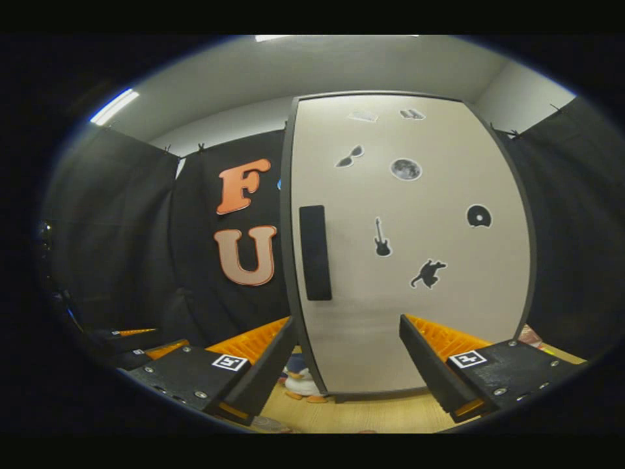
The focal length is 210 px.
The z-distance from the camera to pixel (265, 198) is 32.6 in.
As far as I can tell, pixel (444, 157) is 10.2 in from the camera.
Pixel (401, 298) is at a depth of 9.3 in.
The distance separating pixel (491, 293) and pixel (444, 157) is roughly 9.9 in.
From the lens, pixel (513, 216) is about 8.4 in away.
Relative to the camera, pixel (377, 95) sits at a depth of 12.7 in.
Straight-line distance, pixel (513, 216) to pixel (377, 95): 14.5 in.
Of pixel (491, 293) and pixel (247, 368), the shallower in depth is pixel (247, 368).
